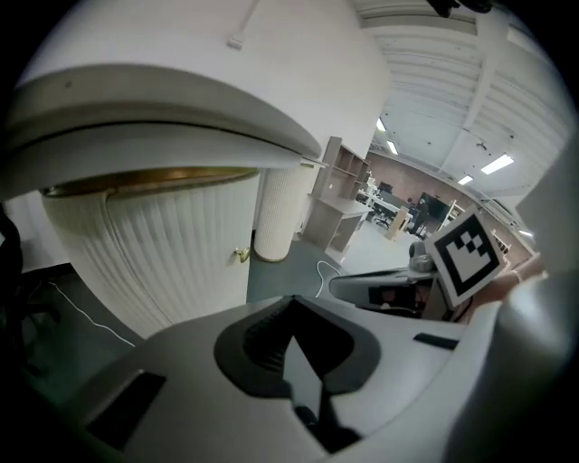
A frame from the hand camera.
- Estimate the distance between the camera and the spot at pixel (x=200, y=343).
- roughly 47 millimetres
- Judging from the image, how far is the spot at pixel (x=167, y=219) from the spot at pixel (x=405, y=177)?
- roughly 6255 millimetres
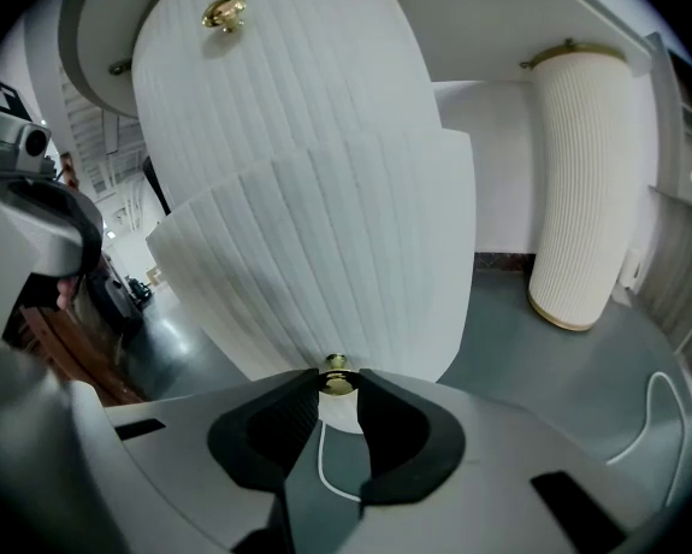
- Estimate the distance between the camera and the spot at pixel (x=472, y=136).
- roughly 452 millimetres
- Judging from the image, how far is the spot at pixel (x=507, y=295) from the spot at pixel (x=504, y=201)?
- roughly 338 millimetres
